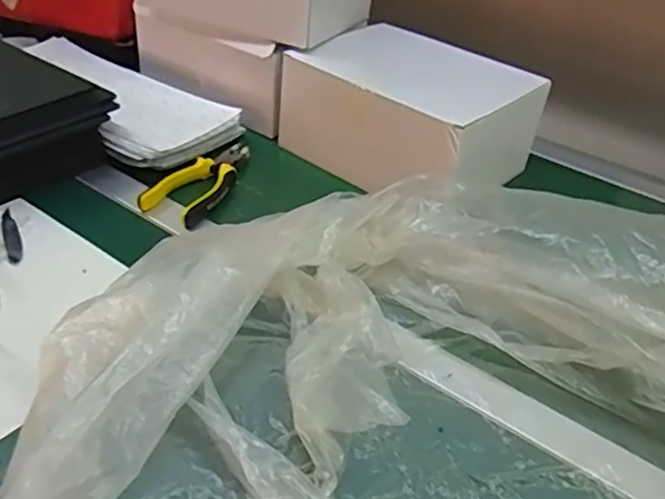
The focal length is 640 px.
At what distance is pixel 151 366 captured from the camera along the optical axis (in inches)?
16.54

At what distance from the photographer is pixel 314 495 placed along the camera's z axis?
394mm

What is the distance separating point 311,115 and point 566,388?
42.5cm

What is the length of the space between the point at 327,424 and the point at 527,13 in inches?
65.26

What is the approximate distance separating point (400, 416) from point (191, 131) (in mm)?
411

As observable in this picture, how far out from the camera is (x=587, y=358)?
489 mm

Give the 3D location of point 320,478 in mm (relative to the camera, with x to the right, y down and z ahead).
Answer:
(-8, 148, 415)

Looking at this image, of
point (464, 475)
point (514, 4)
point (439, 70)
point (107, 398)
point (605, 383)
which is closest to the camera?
point (107, 398)

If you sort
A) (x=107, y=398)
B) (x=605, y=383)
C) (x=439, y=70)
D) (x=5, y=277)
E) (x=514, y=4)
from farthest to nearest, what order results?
(x=514, y=4)
(x=439, y=70)
(x=5, y=277)
(x=605, y=383)
(x=107, y=398)

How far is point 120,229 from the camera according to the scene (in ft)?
2.199

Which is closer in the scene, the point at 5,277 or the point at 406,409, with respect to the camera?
the point at 406,409

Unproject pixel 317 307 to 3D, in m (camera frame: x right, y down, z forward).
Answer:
(-0.012, 0.048, 0.530)

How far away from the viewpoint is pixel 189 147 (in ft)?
2.333

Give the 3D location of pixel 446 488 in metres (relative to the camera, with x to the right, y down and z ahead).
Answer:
(0.076, 0.158, 0.428)

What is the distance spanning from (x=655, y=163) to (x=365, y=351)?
4.946ft

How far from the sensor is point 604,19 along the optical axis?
5.305ft

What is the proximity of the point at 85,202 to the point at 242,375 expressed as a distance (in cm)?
30.1

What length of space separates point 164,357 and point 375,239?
0.225m

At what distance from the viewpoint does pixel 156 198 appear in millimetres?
654

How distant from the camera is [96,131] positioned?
0.672 metres

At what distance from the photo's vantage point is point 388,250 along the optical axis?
571 millimetres

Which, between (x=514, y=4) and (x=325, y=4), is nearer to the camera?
(x=325, y=4)

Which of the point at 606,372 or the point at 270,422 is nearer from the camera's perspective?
the point at 270,422
